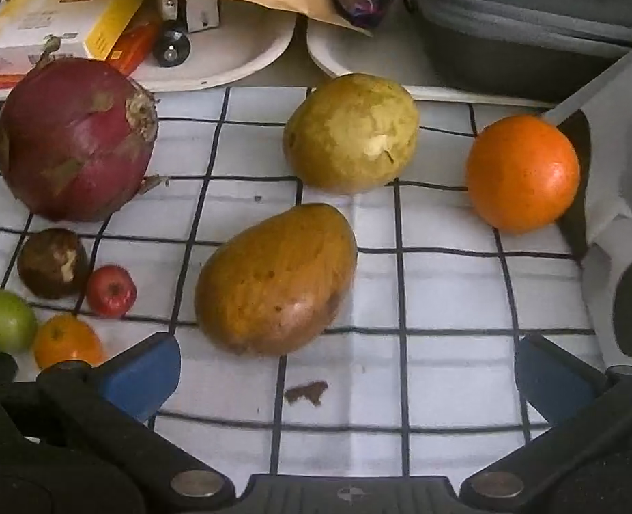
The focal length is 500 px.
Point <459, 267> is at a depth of 21.3 cm.
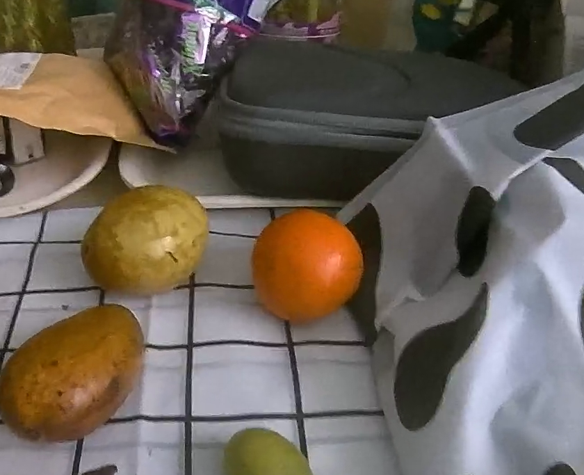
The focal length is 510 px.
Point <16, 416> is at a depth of 16.6 cm.
